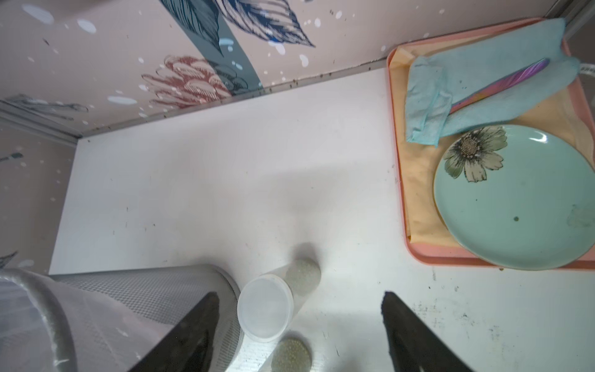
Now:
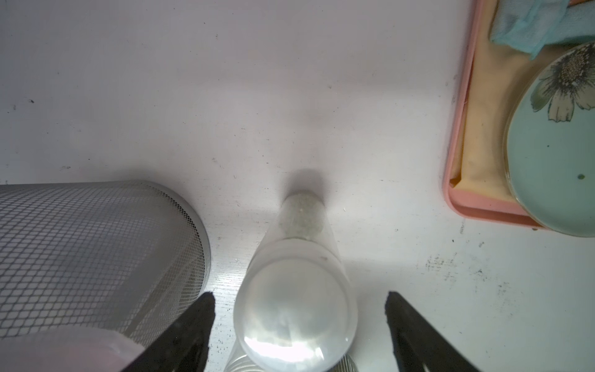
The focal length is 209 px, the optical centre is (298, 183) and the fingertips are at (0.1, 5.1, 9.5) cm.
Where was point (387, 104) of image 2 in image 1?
[351, 191]
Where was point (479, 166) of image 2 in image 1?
[425, 223]
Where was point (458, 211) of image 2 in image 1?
[421, 261]
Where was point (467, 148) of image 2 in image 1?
[409, 212]
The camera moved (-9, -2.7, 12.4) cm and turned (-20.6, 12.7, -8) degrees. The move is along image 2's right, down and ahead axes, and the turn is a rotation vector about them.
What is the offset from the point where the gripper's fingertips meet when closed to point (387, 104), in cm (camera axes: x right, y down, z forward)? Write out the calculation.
Match in image 1: (351, 191)
Lens distortion: small
With the camera's turn undone = (351, 191) rotated by (20.6, -12.7, 8) degrees = (308, 119)
Parallax in x = 308 − 387 = -79 px
Pixels from centre = 308 − 298 = 10 px
Depth = (focal length × move right − pixels from centre × move ahead) / parallax = (209 × (-9) − 10 × 12.4) / (-79) = (-1881 − 124) / (-79) = -2005 / (-79) = 25.4 cm
Right of the camera ≈ 10.8 cm
Down from the camera ≈ -8.9 cm
From the fingertips = (right, down, depth) − fingertips = (10.8, -8.9, 25.4) − (0.1, 5.1, 9.5) = (10.7, -14.0, 15.9) cm
Between the fingers? no
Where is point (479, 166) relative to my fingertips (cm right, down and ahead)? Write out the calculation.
Match in image 1: (425, 223)
Lens distortion: small
With the camera's turn undone = (425, 223) rotated by (20.6, -12.7, 8) degrees = (366, 159)
Parallax in x = 366 − 479 = -113 px
Pixels from centre = 366 − 298 = 68 px
Depth = (focal length × move right − pixels from centre × move ahead) / parallax = (209 × (-9) − 68 × 12.4) / (-113) = (-1881 − 843.2) / (-113) = -2724.2 / (-113) = 24.1 cm
Right of the camera ≈ 21.0 cm
Down from the camera ≈ -1.8 cm
From the fingertips = (right, down, depth) − fingertips = (21.0, -1.8, 24.1) − (0.1, 5.1, 9.5) = (20.9, -6.9, 14.6) cm
Between the fingers? no
